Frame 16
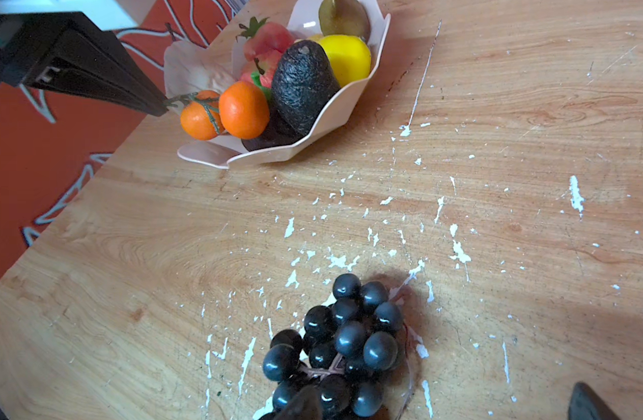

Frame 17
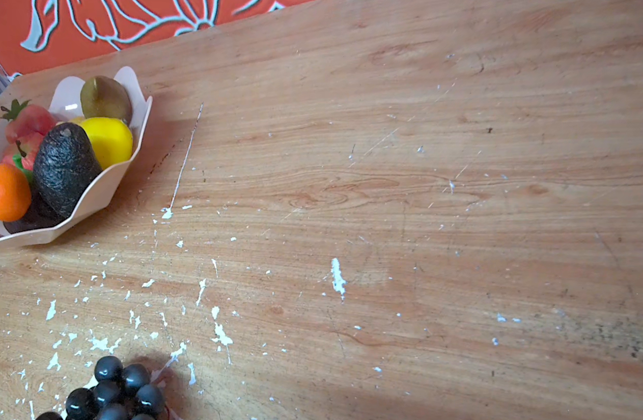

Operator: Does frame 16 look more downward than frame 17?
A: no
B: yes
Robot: B: yes
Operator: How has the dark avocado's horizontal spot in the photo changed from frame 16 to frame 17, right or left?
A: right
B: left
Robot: B: left
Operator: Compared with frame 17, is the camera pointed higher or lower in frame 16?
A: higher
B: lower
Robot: B: lower
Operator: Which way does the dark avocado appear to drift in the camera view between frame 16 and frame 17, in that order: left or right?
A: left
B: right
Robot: A: left
